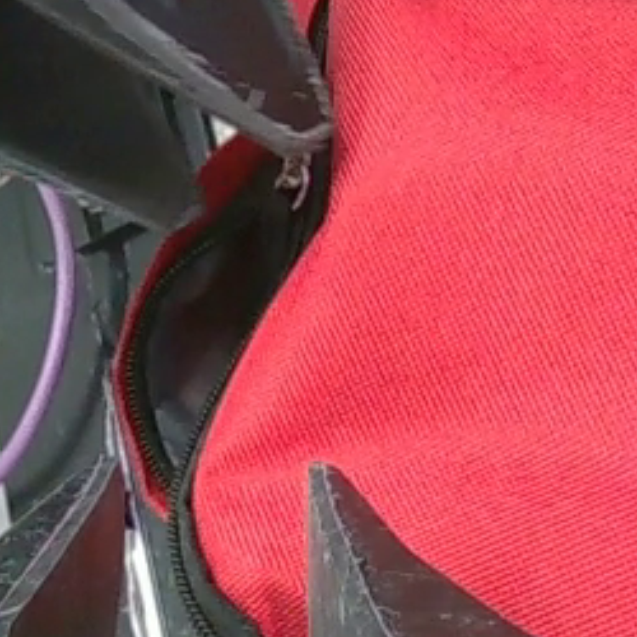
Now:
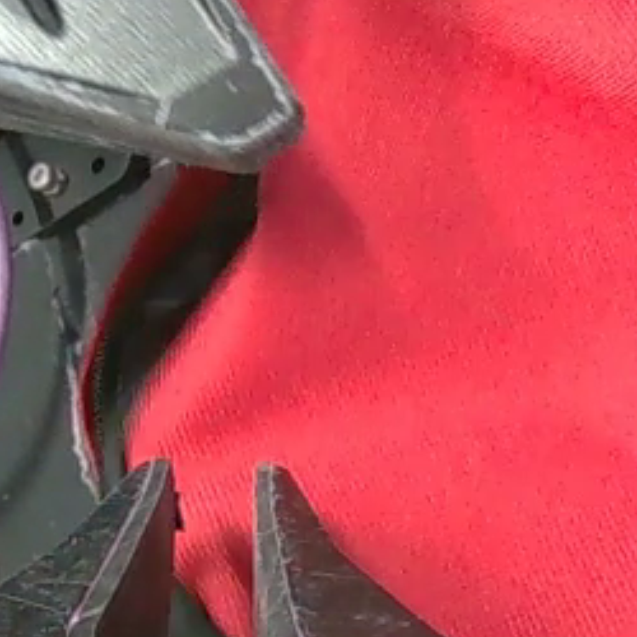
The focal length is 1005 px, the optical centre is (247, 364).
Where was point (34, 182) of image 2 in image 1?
[80, 201]
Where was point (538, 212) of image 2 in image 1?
[609, 277]
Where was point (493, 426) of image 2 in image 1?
[559, 472]
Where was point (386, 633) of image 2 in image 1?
on the gripper
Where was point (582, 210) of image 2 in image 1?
out of view
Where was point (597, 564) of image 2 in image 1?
out of view
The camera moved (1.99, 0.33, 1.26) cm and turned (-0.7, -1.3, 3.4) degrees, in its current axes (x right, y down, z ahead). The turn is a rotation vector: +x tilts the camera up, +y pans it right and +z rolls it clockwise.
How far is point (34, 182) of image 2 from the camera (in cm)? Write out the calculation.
In image 1: (80, 201)
Lens distortion: small
Corrected for the turn = (80, 201) rotated by (0.7, 1.3, -3.4) degrees = (93, 199)
Parallax in x = 93 - 34 = 59 px
Pixels from centre = 93 - 247 = -154 px
Depth = (focal length * move right - pixels from centre * move ahead) / parallax = (1005 * 1.99 - (-154) * 1.26) / 59 = (1999.95 - (-194.04)) / 59 = 2193.99 / 59 = 37.2 cm
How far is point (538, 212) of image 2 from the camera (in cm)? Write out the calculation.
In image 1: (609, 277)
Lens distortion: small
Corrected for the turn = (609, 277) rotated by (0.7, 1.3, -3.4) degrees = (629, 242)
Parallax in x = 629 - 538 = 91 px
Pixels from centre = 629 - 247 = 382 px
Depth = (focal length * move right - pixels from centre * move ahead) / parallax = (1005 * 1.99 - 382 * 1.26) / 91 = (1999.95 - 481.32) / 91 = 1518.63 / 91 = 16.7 cm
